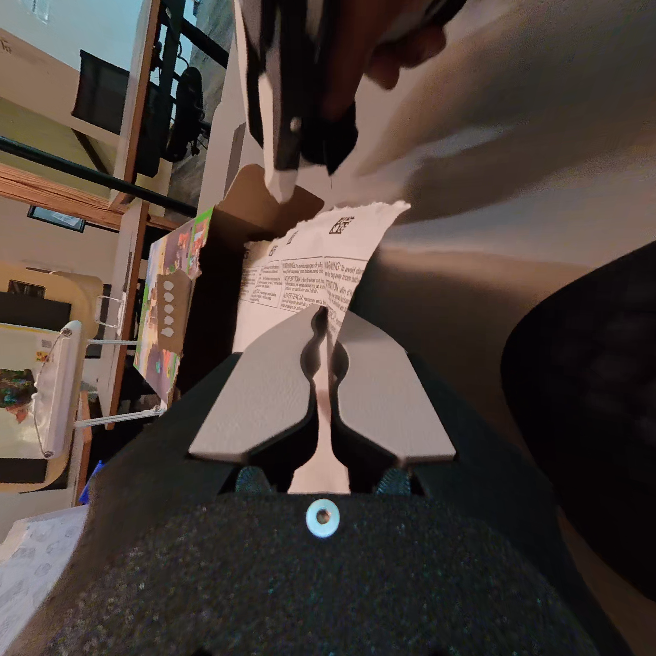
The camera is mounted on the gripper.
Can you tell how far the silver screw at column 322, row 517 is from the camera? Estimated at 0.052 m.
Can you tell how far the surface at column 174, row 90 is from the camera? Estimated at 2.037 m.
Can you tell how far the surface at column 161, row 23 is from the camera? Estimated at 1.401 m.
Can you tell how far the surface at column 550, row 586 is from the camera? Estimated at 0.045 m.
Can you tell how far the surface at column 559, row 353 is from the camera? Estimated at 0.118 m.
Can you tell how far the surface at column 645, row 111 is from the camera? Estimated at 0.119 m.
